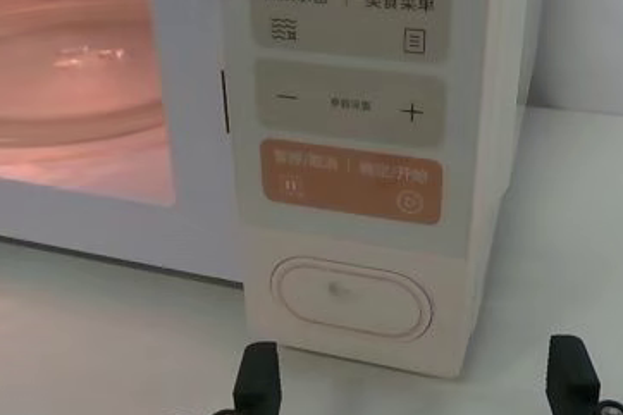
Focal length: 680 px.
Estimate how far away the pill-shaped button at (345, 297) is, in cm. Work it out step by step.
Physical size ≈ 5.7 cm
Endpoints: (270, 285), (430, 311)
Size in the image = √((430 - 270)² + (311 - 285)²) = 162 px
Distance = focal length × physical size / size in the image = 680 × 5.7 / 162 = 23.9 cm
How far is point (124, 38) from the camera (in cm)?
46.9
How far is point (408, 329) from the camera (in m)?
0.233
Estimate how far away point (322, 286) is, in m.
0.234
